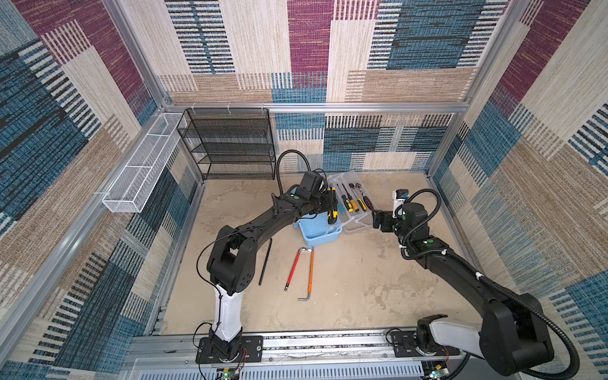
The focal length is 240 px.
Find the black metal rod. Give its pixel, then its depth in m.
(260, 281), 0.890 m
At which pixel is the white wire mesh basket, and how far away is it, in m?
(129, 192), 0.718 m
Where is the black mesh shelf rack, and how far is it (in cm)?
(225, 144), 112.5 cm
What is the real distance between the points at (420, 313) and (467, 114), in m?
0.804
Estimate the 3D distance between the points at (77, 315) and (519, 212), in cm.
126.2
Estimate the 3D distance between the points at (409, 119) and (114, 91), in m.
1.079
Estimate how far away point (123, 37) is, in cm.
75.0
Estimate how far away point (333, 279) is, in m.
0.887
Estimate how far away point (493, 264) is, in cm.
86.7
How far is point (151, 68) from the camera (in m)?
0.855
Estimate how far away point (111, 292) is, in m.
0.700
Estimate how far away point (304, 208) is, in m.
0.686
